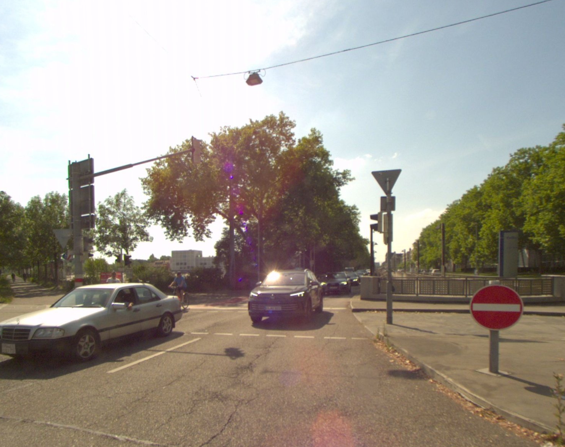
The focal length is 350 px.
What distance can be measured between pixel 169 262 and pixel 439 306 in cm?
2365

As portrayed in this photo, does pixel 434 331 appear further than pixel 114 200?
No

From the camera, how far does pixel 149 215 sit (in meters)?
30.3

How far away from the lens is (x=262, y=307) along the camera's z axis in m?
10.8

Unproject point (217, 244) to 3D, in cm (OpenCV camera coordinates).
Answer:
(-663, 213, 3418)

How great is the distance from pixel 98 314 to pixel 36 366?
1481mm

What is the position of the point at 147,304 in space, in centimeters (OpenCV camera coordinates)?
(-348, 206, 844)

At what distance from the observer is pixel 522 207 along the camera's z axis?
44.1 meters

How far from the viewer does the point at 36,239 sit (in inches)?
1192

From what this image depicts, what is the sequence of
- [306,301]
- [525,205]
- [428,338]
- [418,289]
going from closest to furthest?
[428,338] → [306,301] → [418,289] → [525,205]

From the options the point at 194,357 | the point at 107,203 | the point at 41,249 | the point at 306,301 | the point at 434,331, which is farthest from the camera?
the point at 41,249

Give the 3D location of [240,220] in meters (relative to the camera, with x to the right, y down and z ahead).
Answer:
(-5.02, -0.25, 40.66)

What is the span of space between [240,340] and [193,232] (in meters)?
23.5

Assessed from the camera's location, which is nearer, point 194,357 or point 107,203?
point 194,357

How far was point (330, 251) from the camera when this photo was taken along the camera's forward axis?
69.7 m

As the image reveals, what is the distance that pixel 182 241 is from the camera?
99.4 feet

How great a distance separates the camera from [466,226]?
64.3 m

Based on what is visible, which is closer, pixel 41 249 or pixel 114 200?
pixel 114 200

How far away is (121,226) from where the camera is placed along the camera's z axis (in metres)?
26.0

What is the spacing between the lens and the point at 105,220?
27094 mm

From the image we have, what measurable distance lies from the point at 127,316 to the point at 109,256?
69.0ft

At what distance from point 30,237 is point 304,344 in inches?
1275

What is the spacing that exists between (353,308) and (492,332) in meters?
9.05
